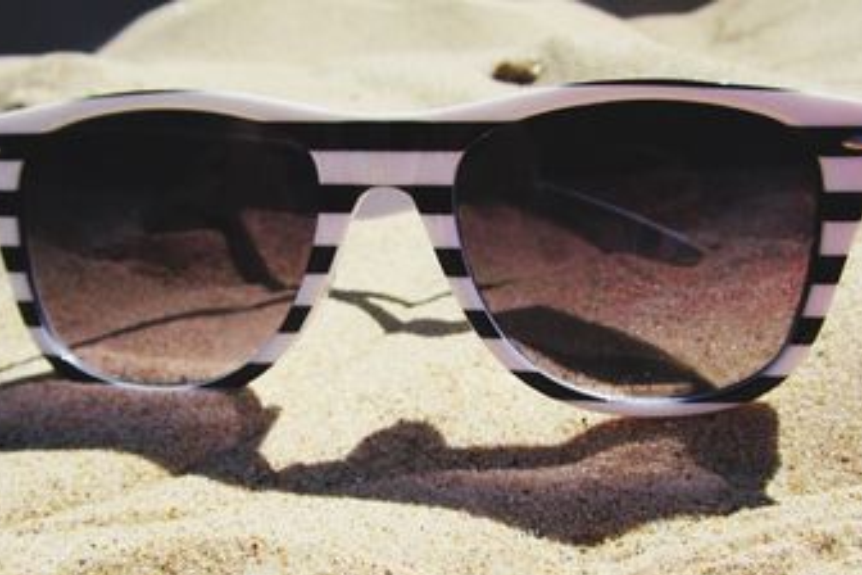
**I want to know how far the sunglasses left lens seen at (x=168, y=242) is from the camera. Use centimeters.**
26.8

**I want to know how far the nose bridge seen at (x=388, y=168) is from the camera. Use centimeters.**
24.5

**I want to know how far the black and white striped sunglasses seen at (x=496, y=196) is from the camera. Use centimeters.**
24.7

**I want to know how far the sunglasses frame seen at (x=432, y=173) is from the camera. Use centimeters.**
24.3

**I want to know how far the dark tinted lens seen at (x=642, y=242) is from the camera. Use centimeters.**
25.0

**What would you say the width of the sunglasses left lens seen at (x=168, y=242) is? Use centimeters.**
4.7

